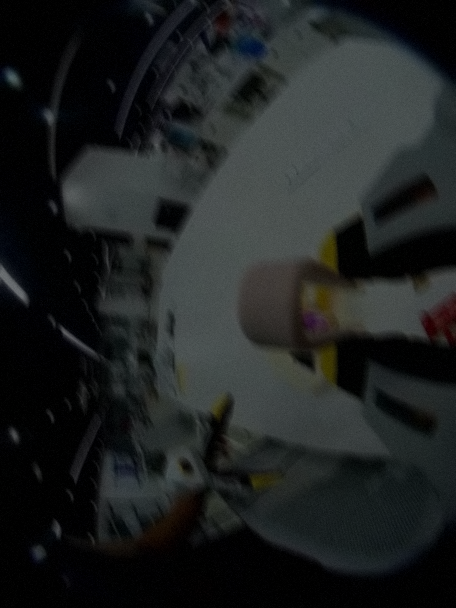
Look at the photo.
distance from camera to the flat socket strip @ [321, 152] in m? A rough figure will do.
Somewhere near 0.3 m.
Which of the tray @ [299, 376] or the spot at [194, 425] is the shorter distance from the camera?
Should be the tray @ [299, 376].
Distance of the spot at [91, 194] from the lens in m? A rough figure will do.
2.1 m from the camera.
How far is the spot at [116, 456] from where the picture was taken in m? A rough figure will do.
I'd say 4.8 m.
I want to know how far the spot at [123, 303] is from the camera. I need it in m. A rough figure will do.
Maybe 6.1 m.
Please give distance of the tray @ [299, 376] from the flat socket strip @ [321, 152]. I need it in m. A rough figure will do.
About 0.5 m.
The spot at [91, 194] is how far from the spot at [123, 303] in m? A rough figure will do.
approx 4.6 m
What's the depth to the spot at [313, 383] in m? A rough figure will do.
About 0.3 m from the camera.
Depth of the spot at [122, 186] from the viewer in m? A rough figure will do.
2.2 m.
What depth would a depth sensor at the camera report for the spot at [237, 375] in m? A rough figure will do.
Roughly 0.5 m.
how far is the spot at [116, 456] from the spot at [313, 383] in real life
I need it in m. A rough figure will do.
8.0 m or so.
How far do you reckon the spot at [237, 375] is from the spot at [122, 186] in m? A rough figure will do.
Approximately 2.9 m.
